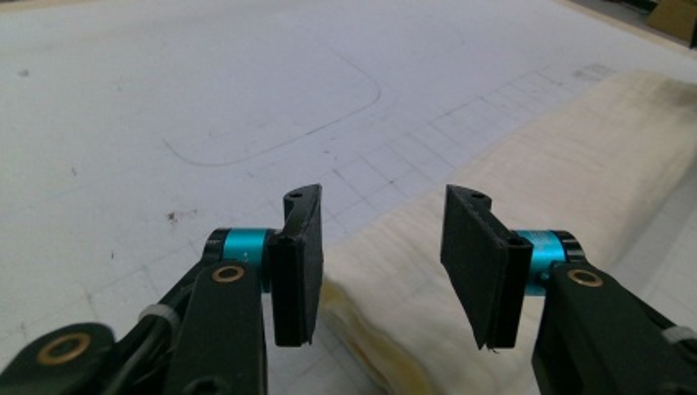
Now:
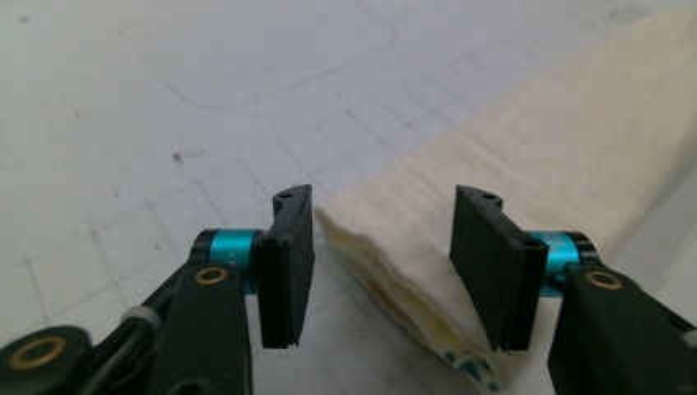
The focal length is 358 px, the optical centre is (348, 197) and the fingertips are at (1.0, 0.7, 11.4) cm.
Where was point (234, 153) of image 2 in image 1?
[226, 213]
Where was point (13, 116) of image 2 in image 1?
[12, 173]
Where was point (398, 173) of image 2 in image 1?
[379, 229]
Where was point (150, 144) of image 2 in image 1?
[145, 202]
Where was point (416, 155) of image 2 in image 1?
[396, 213]
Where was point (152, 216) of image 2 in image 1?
[146, 278]
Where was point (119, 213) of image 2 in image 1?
[114, 275]
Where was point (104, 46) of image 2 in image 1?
[102, 101]
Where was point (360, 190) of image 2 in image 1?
[344, 245]
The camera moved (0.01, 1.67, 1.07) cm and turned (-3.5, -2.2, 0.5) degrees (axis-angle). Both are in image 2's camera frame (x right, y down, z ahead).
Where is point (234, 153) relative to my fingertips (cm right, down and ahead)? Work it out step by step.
Match in image 1: (226, 213)
Lens distortion: small
Without the rotation = (226, 213) rotated by (3.5, 2.2, -0.5) degrees = (241, 192)
Disparity in y = 192 - 153 = 39 px
Pixels from centre = 192 - 197 = -5 px
Depth = (focal length * move down - pixels from centre * move ahead) / disparity = (358 * 1.67 - (-5) * 1.07) / 39 = (597.86 - (-5.35)) / 39 = 603.21 / 39 = 15.5 cm
Right of the camera = (x - centre x) * depth / focal length = (234 - 348) * 15.5 / 358 = -4.9 cm
Down from the camera = (y - centre y) * depth / focal length = (153 - 197) * 15.5 / 358 = -1.9 cm
Offset = (right, down, depth) - fingertips = (-4.9, -1.9, 15.5) - (1.0, 0.7, 11.4) = (-5.9, -2.6, 4.1) cm
Between the fingers? no
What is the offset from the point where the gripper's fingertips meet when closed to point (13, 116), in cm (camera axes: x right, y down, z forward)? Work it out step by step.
Match in image 1: (12, 173)
Lens distortion: small
Without the rotation = (12, 173) rotated by (3.5, 2.2, -0.5) degrees = (35, 155)
Disparity in y = 155 - 116 = 39 px
Pixels from centre = 155 - 197 = -42 px
Depth = (focal length * move down - pixels from centre * move ahead) / disparity = (358 * 1.67 - (-42) * 1.07) / 39 = (597.86 - (-44.94)) / 39 = 642.8 / 39 = 16.5 cm
Right of the camera ≈ -15.6 cm
Down from the camera ≈ -3.8 cm
Offset = (right, down, depth) - fingertips = (-15.6, -3.8, 16.5) - (1.0, 0.7, 11.4) = (-16.6, -4.5, 5.1) cm
Between the fingers? no
